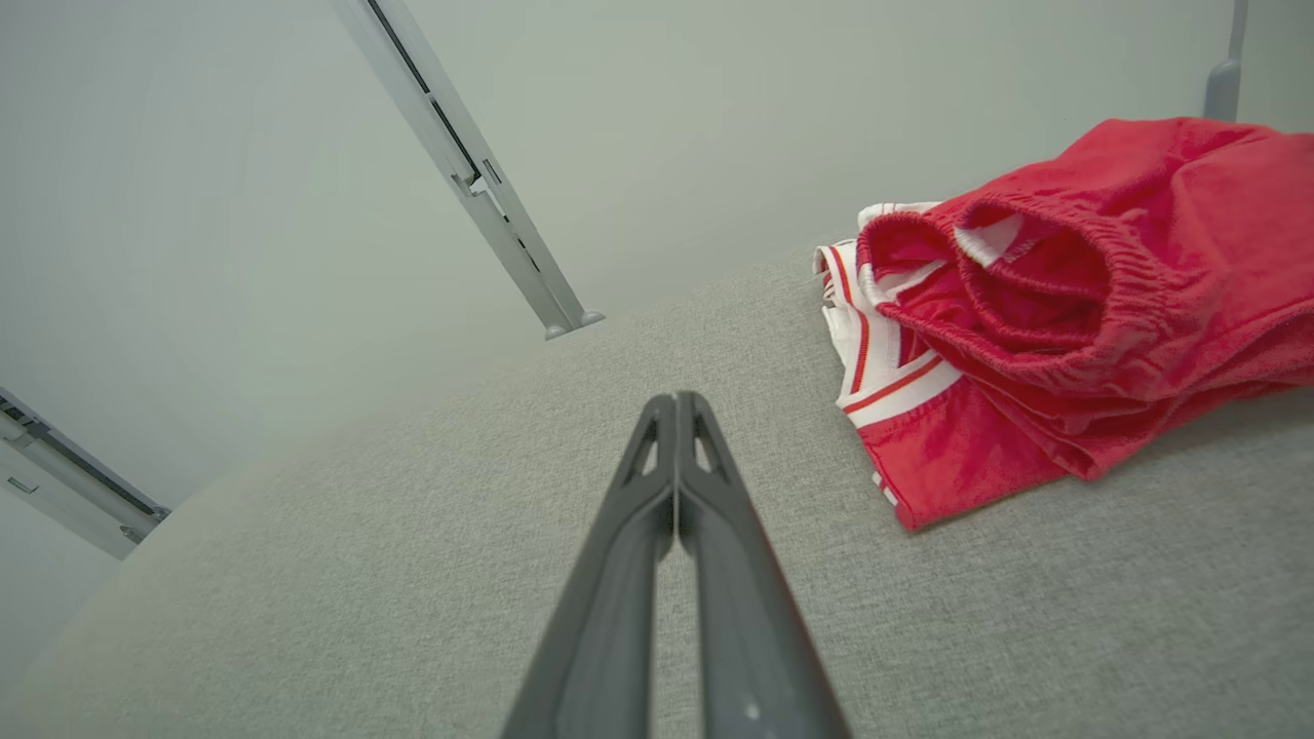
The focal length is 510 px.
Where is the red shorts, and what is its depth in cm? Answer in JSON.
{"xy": [1181, 204], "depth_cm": 16.6}
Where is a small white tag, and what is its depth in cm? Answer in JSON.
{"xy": [987, 242], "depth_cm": 19.0}
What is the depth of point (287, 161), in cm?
68.2
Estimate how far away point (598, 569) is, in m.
0.066
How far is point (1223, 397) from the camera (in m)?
0.165
